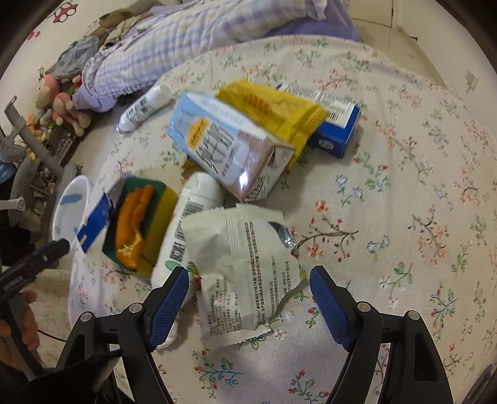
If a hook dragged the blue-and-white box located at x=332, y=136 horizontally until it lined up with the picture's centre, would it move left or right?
left
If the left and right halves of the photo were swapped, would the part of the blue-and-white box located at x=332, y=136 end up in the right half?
no
